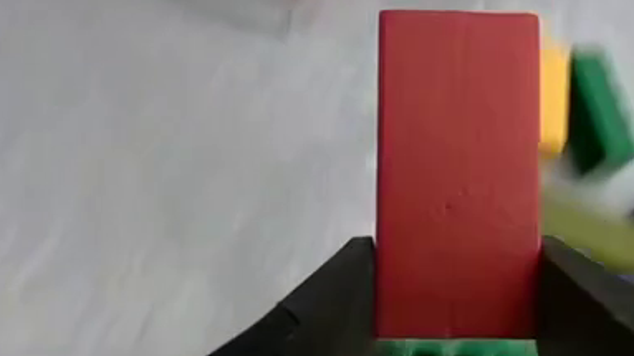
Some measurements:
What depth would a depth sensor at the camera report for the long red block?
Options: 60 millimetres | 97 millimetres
97 millimetres
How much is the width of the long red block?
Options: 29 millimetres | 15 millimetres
29 millimetres
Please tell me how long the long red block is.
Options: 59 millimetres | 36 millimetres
59 millimetres
